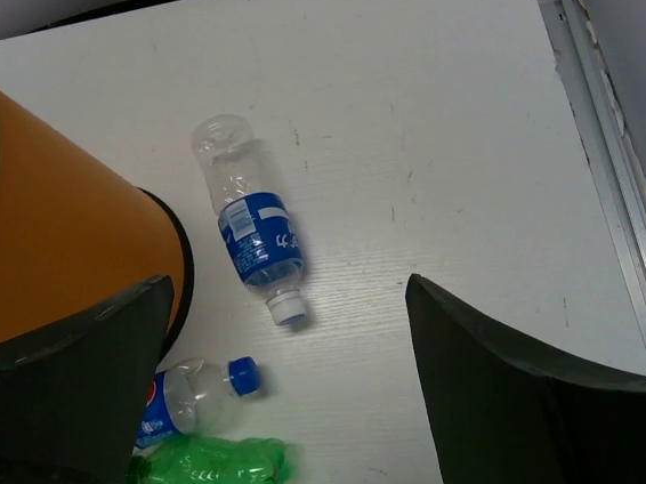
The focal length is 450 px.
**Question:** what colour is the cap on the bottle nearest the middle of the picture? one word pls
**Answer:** White

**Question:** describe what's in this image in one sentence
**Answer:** Three plastic bottles, two clear with blue labels and one green, lie on a white surface next to a large orange-brown object, with two dark gripper fingers at the bottom of the view.

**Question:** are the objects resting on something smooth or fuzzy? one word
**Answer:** Smooth

**Question:** How far is the blue-labelled bottle near (252, 235) from me, looking through this camera, in cm?
**Answer:** approx. 39.0 cm

**Question:** Find the distance between the spot at pixel (356, 109) and the camera. (Unit: cm)
**Answer:** approx. 48.0 cm

**Question:** If I'm looking through this camera, how far away is the spot at pixel (121, 200), in cm?
**Answer:** approx. 36.0 cm

**Question:** what depth is the spot at pixel (449, 43) at
(Unit: cm)
**Answer:** approx. 48.6 cm

